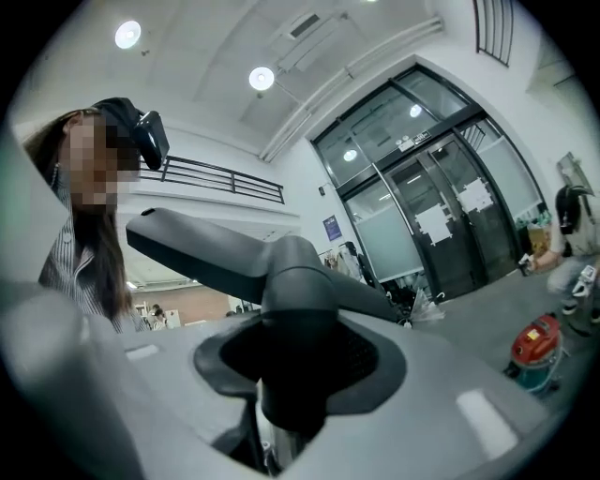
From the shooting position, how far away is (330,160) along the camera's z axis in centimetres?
325.5

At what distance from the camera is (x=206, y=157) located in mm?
2471

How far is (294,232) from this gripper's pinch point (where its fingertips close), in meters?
3.354

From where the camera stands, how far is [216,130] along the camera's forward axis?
268.1 centimetres

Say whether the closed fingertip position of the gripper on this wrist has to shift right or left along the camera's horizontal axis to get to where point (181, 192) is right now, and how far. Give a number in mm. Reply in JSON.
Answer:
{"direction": "left", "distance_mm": 1707}

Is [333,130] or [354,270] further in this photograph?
[333,130]

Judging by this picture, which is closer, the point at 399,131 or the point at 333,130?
the point at 399,131

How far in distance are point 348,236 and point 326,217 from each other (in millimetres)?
626

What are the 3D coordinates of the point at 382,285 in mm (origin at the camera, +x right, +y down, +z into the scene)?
(1575, 881, 2409)

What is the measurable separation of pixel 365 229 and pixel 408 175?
4.231ft

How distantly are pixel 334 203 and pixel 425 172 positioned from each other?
1788mm

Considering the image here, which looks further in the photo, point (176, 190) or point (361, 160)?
point (361, 160)

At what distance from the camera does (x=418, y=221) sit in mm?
1961

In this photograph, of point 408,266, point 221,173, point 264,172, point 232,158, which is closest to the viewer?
point 408,266

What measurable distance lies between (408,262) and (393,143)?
91.71 inches

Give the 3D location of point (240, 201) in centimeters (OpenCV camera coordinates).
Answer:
(-106.0, -67.8, 235.1)

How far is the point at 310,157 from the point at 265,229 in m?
2.063

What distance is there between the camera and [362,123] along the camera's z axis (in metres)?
2.631

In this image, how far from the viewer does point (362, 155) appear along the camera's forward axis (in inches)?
105.64

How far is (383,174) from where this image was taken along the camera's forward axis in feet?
7.657

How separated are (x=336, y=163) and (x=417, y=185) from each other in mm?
1898

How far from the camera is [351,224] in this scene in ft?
9.142

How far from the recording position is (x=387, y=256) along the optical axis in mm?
2341

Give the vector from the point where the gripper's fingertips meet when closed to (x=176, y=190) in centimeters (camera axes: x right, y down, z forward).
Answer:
(-176.6, -75.1, 148.3)

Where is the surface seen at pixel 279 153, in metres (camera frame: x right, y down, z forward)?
(-0.627, -2.634, 3.919)

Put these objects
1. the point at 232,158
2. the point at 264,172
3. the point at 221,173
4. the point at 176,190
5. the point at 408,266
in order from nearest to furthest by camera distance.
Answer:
the point at 176,190 → the point at 408,266 → the point at 221,173 → the point at 232,158 → the point at 264,172

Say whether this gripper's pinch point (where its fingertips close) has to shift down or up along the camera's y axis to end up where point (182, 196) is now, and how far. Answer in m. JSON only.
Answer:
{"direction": "up", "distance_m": 0.670}
